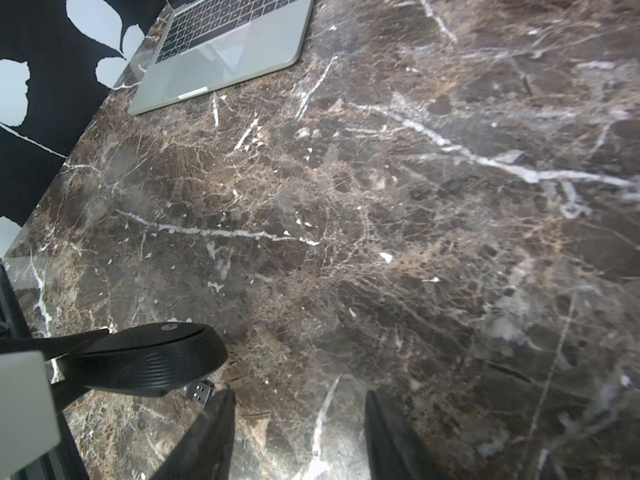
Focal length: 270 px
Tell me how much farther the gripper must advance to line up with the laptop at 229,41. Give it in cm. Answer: Along the gripper's pointing direction, the laptop at 229,41 lies ahead of the fingertips by 38.1cm.
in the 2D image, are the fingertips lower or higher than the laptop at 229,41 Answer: In the 2D image, the fingertips appear lower than the laptop at 229,41.
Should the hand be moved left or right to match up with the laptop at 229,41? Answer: To bring the tool in line with the laptop at 229,41, nudge it left.
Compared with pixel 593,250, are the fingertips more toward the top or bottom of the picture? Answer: The fingertips are nearer the bottom of the picture than pixel 593,250.
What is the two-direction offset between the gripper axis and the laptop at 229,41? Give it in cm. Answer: In the gripper's own frame, pointing the fingers straight at the laptop at 229,41 calls for a shift of 9.5cm to the left and 15.9cm up.
